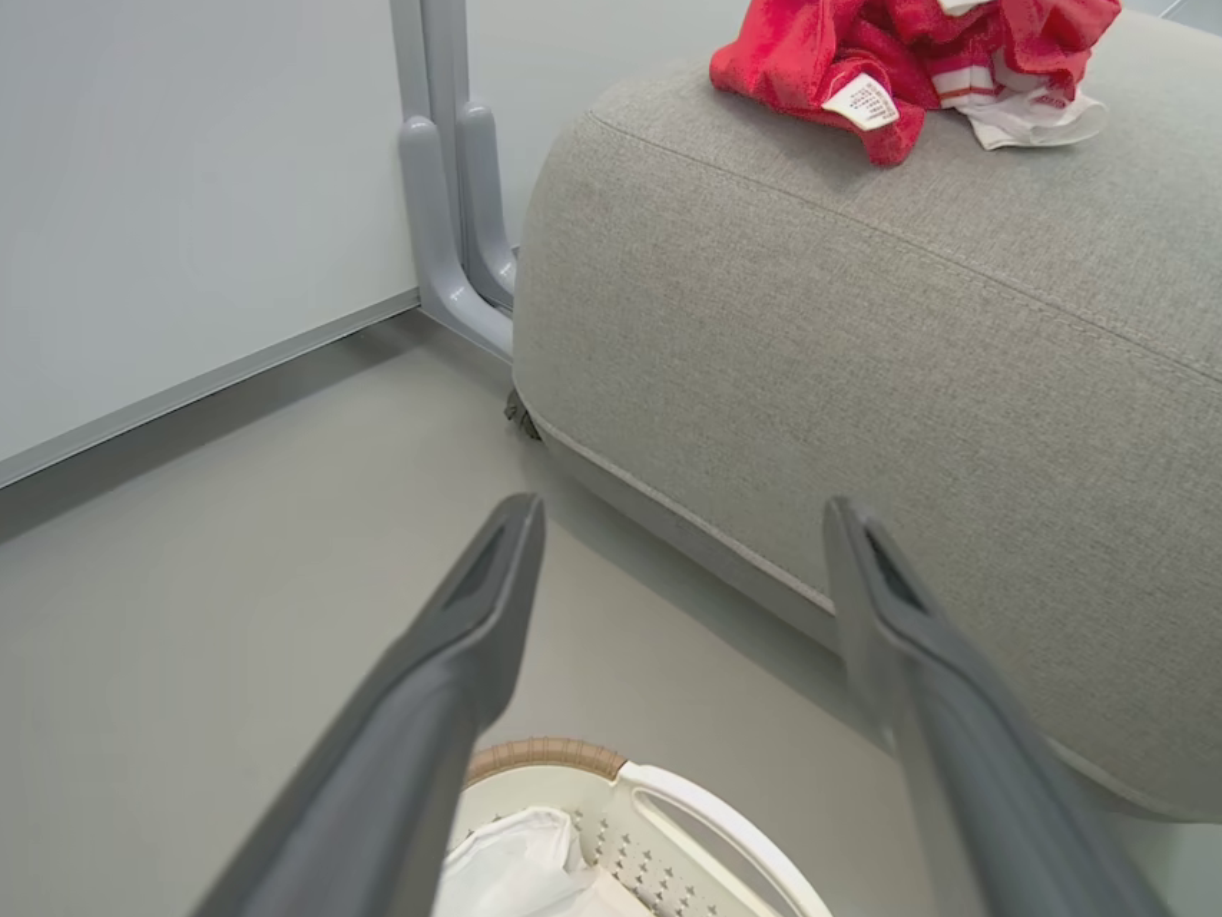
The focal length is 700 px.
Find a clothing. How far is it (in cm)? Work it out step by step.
Position in the image: (997, 56)
Endpoints: (711, 75), (1082, 75)
Size in pixels = 1082 − 711 = 371 px
True size ≈ 20.2 cm
Distance = focal length × true size ÷ size in pixels = 700 × 20.2 ÷ 371 = 38.1 cm
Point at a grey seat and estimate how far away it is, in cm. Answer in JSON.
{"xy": [1118, 350], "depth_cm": 31.4}
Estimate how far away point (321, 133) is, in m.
0.566
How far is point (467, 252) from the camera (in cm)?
75.1
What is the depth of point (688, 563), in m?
0.620
